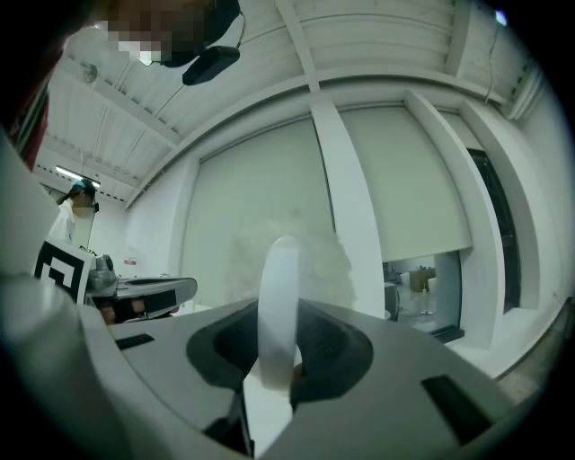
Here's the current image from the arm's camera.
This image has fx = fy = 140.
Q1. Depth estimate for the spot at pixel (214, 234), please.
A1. approximately 36.0 inches

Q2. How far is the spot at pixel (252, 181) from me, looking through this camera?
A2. approximately 37.5 inches

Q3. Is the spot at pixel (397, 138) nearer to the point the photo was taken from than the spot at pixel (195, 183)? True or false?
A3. true

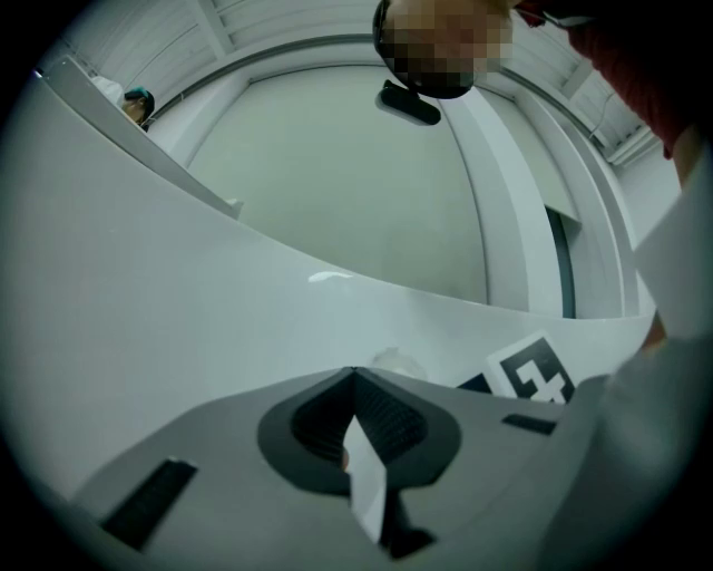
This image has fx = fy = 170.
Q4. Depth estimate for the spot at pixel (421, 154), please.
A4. approximately 23.2 inches

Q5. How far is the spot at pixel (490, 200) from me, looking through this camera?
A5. approximately 21.1 inches

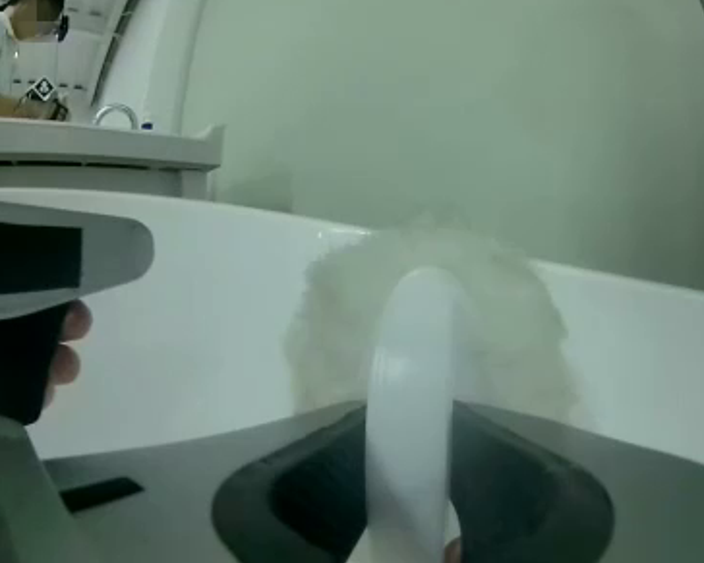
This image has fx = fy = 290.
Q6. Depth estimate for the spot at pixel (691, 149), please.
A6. approximately 7.7 inches

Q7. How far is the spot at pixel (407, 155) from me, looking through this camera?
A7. approximately 17.9 inches

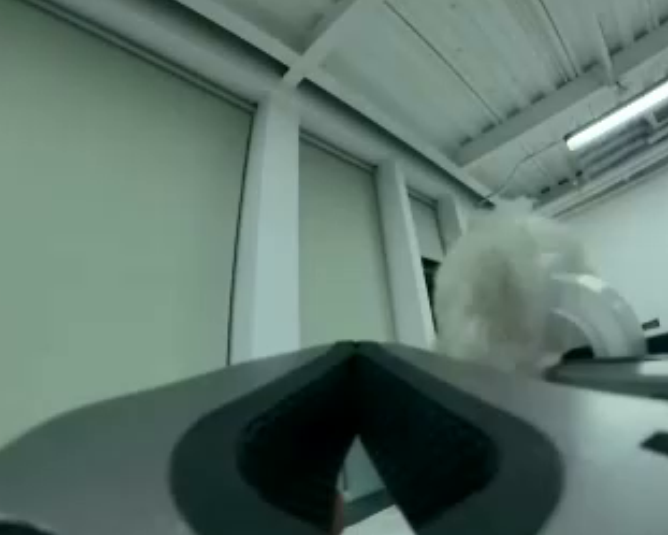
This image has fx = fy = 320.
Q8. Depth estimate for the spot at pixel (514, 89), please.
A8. approximately 72.2 inches

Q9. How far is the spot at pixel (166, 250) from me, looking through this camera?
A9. approximately 46.4 inches

